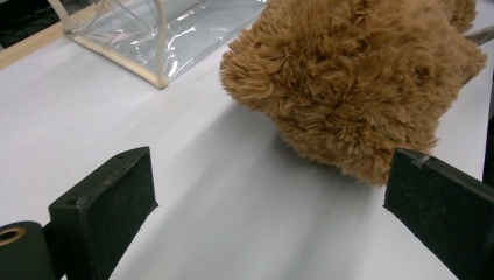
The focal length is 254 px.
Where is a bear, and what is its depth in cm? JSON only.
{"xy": [350, 87], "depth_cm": 13.2}
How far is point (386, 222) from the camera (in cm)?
18.4
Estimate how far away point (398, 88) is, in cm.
12.8
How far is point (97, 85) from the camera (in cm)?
29.2
